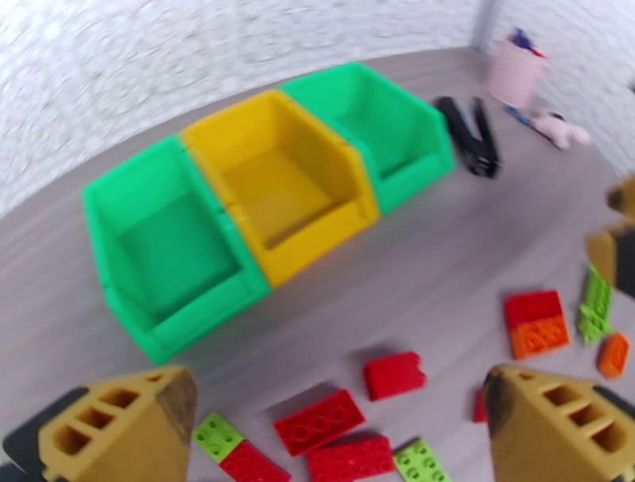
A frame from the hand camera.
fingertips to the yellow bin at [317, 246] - 20 centimeters
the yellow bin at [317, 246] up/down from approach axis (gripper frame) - 6 centimeters down
